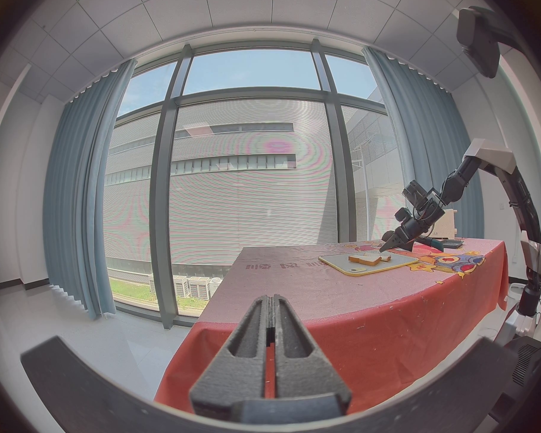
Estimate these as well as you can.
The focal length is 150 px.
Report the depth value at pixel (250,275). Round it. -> 1 foot
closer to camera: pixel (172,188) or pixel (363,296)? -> pixel (363,296)
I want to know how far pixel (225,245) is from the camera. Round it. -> 4 feet
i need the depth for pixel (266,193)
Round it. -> 4 feet
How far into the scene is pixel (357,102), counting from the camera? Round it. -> 4 feet
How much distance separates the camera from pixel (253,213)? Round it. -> 4 feet
